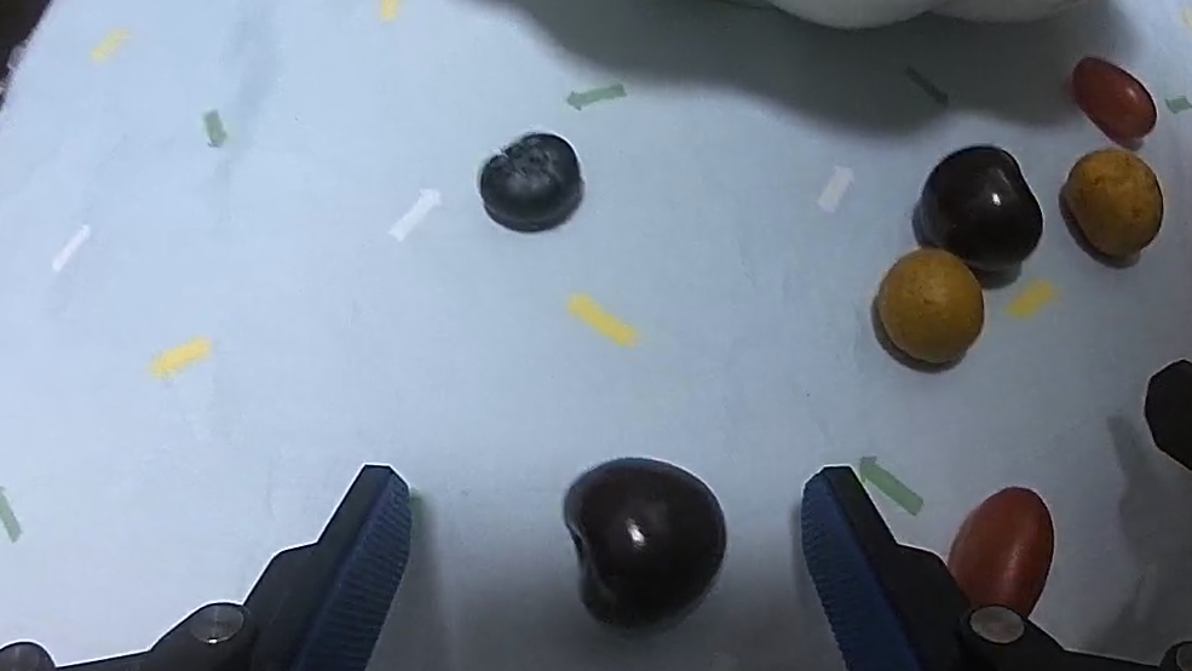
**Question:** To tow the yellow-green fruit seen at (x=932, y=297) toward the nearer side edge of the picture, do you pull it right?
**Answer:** yes

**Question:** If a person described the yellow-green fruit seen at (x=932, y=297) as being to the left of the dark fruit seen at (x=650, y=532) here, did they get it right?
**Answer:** no

